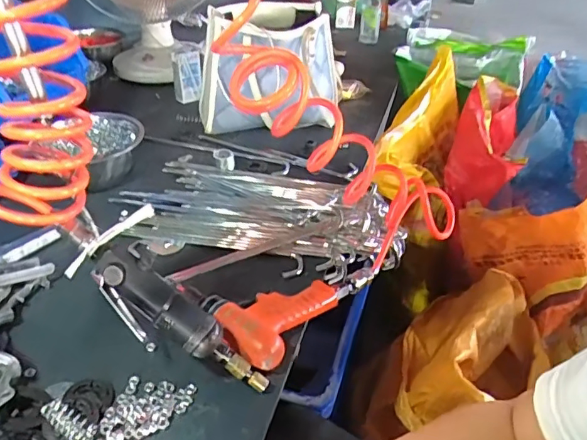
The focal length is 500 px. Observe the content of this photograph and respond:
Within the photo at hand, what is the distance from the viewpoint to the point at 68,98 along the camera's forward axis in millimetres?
412

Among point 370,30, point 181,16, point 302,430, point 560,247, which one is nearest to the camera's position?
point 302,430

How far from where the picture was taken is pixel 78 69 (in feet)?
2.933

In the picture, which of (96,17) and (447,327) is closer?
(447,327)

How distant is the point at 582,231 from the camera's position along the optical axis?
2.778ft

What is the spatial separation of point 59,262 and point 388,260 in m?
0.436

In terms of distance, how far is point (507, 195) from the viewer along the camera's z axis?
4.010 feet

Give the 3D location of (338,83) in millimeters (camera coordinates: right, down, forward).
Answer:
(99, -299, 1099)

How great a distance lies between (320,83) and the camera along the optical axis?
38.92 inches

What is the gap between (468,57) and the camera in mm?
1235

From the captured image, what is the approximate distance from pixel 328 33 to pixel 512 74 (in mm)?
556

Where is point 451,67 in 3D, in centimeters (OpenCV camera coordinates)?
(35.3, -34.1, 112.3)

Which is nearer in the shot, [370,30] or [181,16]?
[370,30]

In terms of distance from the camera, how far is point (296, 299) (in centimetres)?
56.9

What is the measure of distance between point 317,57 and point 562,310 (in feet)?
2.234

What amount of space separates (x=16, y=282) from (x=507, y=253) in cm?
84.5

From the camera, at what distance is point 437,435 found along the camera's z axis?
0.362m

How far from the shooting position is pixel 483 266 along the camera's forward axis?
104.0cm

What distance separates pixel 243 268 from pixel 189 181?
25.6 centimetres

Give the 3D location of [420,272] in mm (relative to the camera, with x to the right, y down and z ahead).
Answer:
(299, 122, 1171)

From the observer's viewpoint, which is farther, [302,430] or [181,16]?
[181,16]

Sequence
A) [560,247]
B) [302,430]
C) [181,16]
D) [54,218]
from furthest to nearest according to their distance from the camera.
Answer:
[181,16] > [560,247] > [302,430] > [54,218]

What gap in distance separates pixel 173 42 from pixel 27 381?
1.073 meters
